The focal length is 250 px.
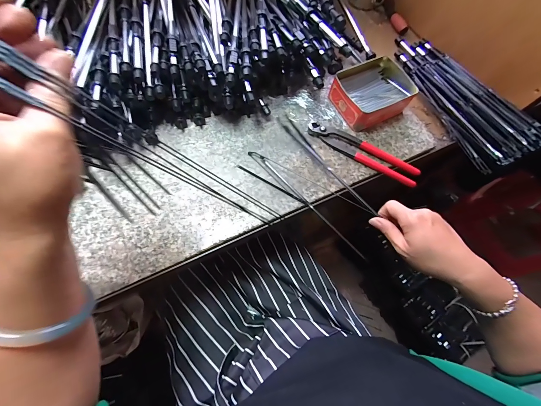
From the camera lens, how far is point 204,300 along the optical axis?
476mm

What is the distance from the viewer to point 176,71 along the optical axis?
1.268ft

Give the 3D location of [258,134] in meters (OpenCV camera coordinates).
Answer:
(-0.022, -0.119, 0.434)

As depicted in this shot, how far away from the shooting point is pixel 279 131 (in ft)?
1.430

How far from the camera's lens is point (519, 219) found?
3.675 ft

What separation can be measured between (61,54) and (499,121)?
614 mm

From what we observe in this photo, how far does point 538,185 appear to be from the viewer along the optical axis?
0.851 m

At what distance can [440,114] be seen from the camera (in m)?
0.475

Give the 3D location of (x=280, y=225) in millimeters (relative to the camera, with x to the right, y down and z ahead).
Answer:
(21, 49, 540)

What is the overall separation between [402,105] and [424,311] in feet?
2.671

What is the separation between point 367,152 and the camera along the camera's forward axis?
429 millimetres

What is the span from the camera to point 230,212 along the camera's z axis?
1.254 ft

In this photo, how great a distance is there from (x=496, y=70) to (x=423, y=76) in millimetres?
133

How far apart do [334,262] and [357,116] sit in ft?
2.821

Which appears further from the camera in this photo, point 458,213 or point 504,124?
point 458,213

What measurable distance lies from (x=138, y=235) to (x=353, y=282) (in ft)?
3.313

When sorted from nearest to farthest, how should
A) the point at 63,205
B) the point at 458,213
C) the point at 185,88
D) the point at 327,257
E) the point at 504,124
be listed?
the point at 63,205 → the point at 185,88 → the point at 504,124 → the point at 327,257 → the point at 458,213

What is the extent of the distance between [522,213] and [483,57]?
2.966ft

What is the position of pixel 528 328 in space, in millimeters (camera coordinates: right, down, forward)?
(289, 141, 280)

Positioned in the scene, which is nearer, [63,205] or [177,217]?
[63,205]

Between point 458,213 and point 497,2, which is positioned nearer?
point 497,2

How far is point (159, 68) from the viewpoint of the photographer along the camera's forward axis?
37.4 cm

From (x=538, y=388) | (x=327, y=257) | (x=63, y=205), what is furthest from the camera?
(x=327, y=257)
